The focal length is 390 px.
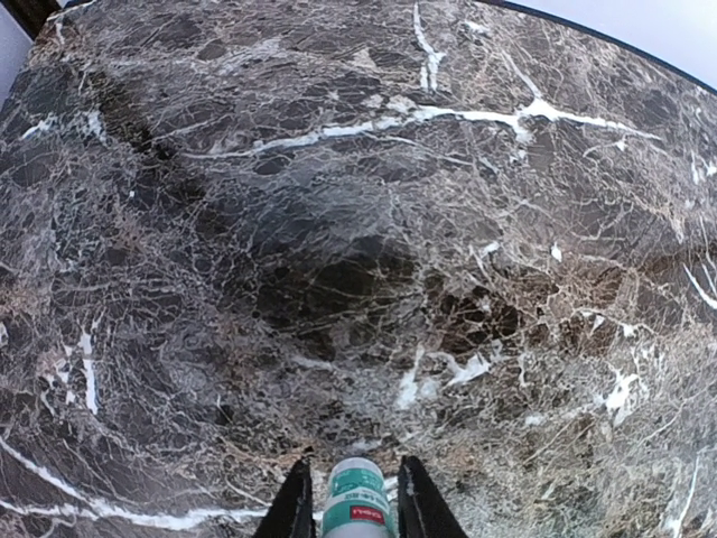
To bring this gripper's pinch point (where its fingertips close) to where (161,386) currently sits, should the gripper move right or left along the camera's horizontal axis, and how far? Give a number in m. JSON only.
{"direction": "left", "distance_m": 0.085}

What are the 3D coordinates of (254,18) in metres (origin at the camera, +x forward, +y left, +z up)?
(0.190, 0.056, 0.149)

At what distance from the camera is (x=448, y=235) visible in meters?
0.17

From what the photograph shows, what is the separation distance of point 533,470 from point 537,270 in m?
0.10

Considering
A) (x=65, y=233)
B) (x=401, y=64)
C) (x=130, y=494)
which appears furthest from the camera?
(x=401, y=64)

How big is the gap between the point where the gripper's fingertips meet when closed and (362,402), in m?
0.06

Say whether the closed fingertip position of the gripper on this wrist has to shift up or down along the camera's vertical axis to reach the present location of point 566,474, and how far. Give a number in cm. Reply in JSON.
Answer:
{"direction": "down", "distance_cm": 4.6}

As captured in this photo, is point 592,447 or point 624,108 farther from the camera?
point 624,108

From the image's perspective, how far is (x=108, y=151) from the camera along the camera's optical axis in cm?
17.0

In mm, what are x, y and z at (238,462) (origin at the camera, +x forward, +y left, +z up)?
(146, 47, -82)

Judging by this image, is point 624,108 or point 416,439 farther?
point 624,108

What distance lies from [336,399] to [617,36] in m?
0.32

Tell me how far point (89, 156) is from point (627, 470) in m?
0.34

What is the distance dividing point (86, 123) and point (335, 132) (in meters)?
0.14

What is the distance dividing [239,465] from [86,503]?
9.0cm

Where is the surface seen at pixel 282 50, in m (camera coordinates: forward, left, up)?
(0.185, 0.036, 0.120)

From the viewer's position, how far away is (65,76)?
0.590ft

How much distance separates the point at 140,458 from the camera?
0.14 m

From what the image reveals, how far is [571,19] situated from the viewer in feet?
0.68

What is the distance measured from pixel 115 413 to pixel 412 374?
13.6cm

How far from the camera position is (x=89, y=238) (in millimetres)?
161

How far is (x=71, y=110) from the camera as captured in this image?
175 millimetres

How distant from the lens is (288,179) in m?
0.17

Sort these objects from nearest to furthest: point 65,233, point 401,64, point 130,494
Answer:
point 130,494
point 65,233
point 401,64

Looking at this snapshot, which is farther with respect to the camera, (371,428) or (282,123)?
(282,123)

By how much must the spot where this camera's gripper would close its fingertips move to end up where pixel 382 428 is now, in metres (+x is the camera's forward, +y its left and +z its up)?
(0.060, -0.012, -0.012)

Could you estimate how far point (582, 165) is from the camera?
18.1 cm
